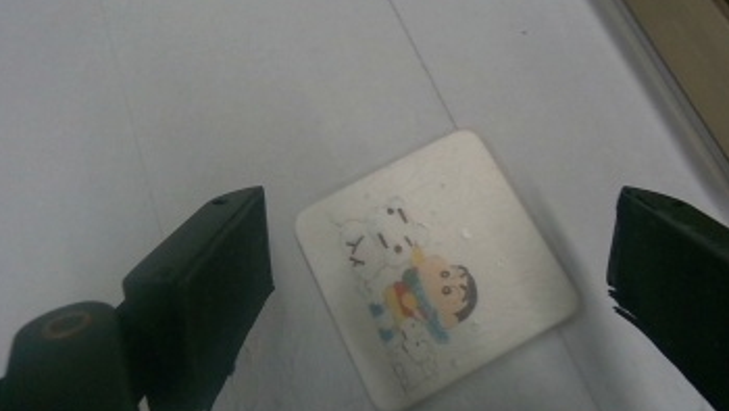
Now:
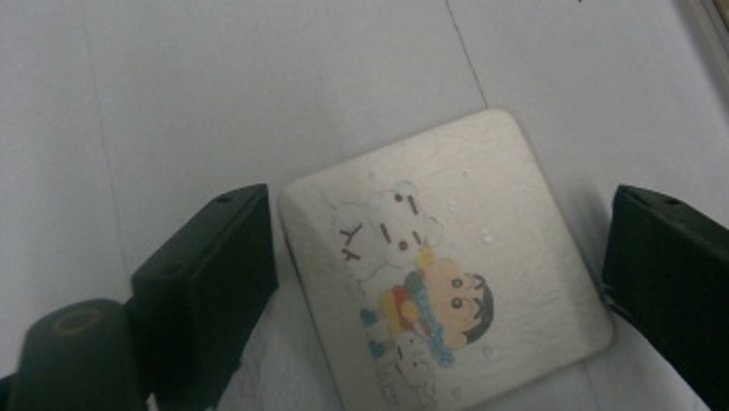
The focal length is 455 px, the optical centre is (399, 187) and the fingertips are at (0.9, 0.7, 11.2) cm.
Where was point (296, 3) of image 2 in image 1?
[293, 64]
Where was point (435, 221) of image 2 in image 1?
[422, 226]
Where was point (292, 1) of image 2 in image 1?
[289, 63]
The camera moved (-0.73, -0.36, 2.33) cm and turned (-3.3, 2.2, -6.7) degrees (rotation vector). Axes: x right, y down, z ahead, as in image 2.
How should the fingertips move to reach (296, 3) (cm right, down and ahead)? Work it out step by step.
Match in image 1: (293, 64)
Lens distortion: small
Without the rotation = (293, 64) rotated by (3.3, -2.2, 6.7) degrees = (289, 21)
Parallax in y = 21 - 3 = 18 px
Pixels from centre = 21 - 187 = -166 px
Depth = (focal length * move down - pixels from centre * move ahead) / parallax = (455 * (-0.36) - (-166) * 2.33) / 18 = (-163.8 - (-386.78)) / 18 = 222.98 / 18 = 12.4 cm
Right of the camera = (x - centre x) * depth / focal length = (296 - 399) * 12.4 / 455 = -2.8 cm
Down from the camera = (y - centre y) * depth / focal length = (3 - 187) * 12.4 / 455 = -5.0 cm
Offset = (right, down, depth) - fingertips = (-2.8, -5.0, 12.4) - (0.9, 0.7, 11.2) = (-3.7, -5.7, 1.2) cm
Between the fingers? no
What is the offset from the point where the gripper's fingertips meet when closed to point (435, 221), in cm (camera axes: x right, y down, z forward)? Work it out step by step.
Match in image 1: (422, 226)
Lens distortion: small
Without the rotation = (422, 226) rotated by (3.3, -2.2, 6.7) degrees = (401, 201)
Parallax in x = 401 - 435 = -34 px
Pixels from centre = 401 - 399 = 2 px
Depth = (focal length * move right - pixels from centre * move ahead) / parallax = (455 * (-0.73) - 2 * 2.33) / (-34) = (-332.15 - 4.66) / (-34) = -336.81 / (-34) = 9.9 cm
Right of the camera = (x - centre x) * depth / focal length = (435 - 399) * 9.9 / 455 = 0.8 cm
Down from the camera = (y - centre y) * depth / focal length = (221 - 187) * 9.9 / 455 = 0.7 cm
Offset = (right, down, depth) - fingertips = (0.8, 0.7, 9.9) - (0.9, 0.7, 11.2) = (-0.1, 0.0, -1.3) cm
Between the fingers? yes
